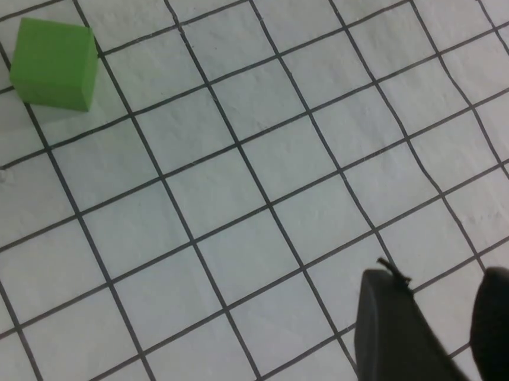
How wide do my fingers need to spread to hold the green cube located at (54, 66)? Approx. 4.1 cm
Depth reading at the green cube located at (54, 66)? Approx. 26.5 cm
